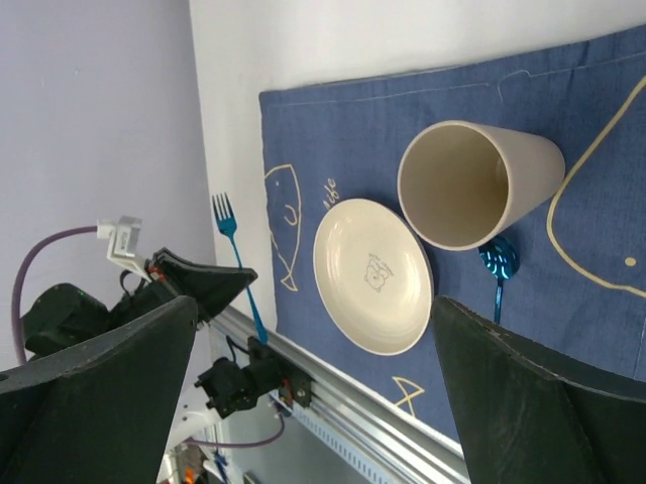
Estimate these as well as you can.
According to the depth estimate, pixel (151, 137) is 81.5 centimeters from the camera.
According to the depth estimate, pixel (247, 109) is 65.8 centimeters from the camera.
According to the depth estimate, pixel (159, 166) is 83.9 centimeters from the camera.
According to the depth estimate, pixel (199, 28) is 72.6 centimeters from the camera.
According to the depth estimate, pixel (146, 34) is 76.6 centimeters from the camera.
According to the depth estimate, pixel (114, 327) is 44.1 centimeters from the camera.
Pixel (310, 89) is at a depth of 51.9 centimeters.
